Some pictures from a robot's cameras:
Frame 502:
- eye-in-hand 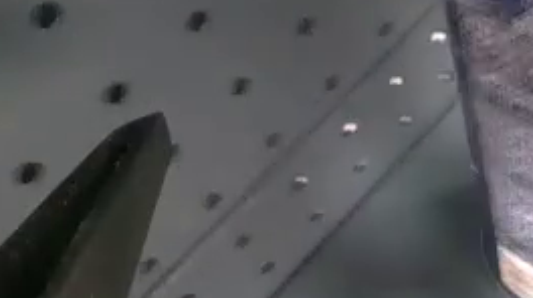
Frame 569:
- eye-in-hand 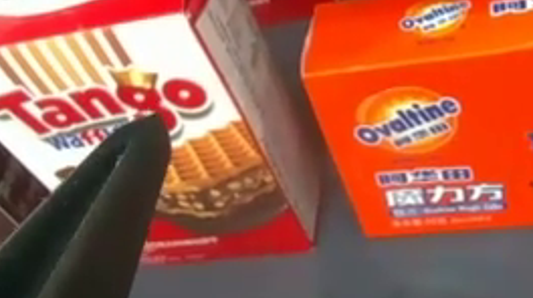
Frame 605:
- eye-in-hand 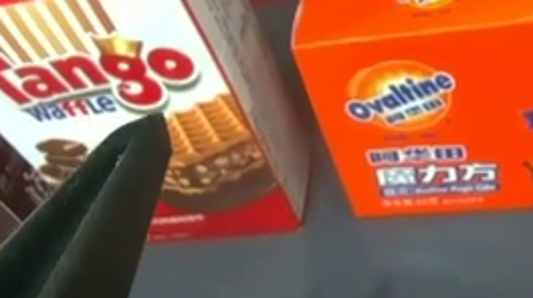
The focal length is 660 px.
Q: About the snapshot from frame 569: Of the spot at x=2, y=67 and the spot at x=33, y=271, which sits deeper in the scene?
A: the spot at x=2, y=67
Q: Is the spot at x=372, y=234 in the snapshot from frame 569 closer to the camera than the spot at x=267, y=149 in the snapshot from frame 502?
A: no
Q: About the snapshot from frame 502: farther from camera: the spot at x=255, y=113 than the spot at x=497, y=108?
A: yes
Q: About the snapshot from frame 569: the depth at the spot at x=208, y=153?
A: 25.0 cm
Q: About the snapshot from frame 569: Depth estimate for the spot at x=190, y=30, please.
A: 20.9 cm
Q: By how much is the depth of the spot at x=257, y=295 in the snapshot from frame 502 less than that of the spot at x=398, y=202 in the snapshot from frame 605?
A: 4.3 cm
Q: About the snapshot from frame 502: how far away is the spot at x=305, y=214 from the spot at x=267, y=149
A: 3.9 cm
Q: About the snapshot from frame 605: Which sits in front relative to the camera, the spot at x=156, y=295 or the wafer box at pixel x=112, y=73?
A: the wafer box at pixel x=112, y=73
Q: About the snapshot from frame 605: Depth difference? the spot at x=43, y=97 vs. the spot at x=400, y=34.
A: 3.8 cm
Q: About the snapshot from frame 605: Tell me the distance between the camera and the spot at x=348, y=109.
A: 23.4 cm
